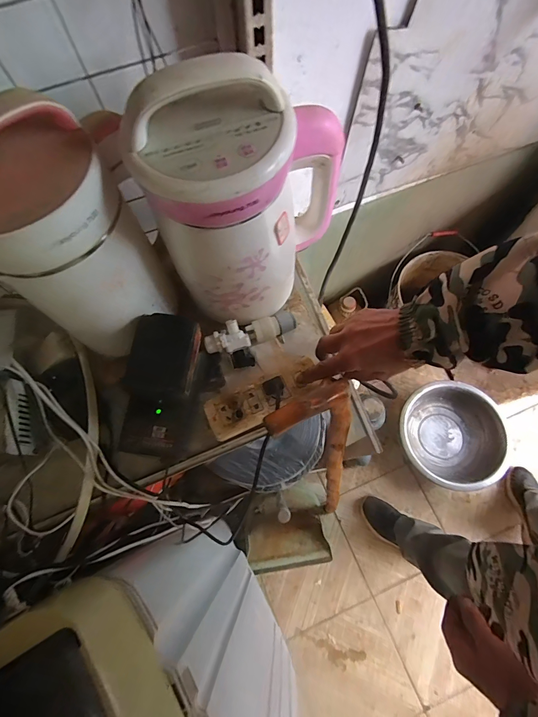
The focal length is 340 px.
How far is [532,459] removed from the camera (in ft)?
3.943

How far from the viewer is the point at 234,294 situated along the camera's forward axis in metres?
0.439

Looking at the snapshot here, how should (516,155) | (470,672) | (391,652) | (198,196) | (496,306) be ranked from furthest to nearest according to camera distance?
(391,652) > (516,155) > (470,672) > (496,306) > (198,196)

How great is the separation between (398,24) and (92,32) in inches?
15.55

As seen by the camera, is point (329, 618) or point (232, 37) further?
point (329, 618)

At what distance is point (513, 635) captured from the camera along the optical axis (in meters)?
0.530

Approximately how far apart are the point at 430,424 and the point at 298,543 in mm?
645

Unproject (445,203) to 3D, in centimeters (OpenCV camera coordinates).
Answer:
(51.6, -45.2, 98.8)

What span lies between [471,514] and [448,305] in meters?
1.150

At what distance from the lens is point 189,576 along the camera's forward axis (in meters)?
0.579

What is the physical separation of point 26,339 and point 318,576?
3.593 feet

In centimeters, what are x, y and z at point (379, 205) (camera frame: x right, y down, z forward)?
(27.8, -38.5, 85.4)

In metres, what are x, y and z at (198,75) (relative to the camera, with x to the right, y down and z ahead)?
(-0.053, -0.213, 0.254)

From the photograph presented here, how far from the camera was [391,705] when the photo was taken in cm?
99.8

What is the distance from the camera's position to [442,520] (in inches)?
45.66

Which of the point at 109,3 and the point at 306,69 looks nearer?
the point at 109,3

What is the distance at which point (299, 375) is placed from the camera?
469mm

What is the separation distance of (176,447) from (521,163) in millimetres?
1192

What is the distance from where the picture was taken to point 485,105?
27.03 inches

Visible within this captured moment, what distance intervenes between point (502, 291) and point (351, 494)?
3.348 feet

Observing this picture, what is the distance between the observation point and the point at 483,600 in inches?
23.64

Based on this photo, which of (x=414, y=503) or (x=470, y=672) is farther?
(x=414, y=503)

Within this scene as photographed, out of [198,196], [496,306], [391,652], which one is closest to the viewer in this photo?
[198,196]
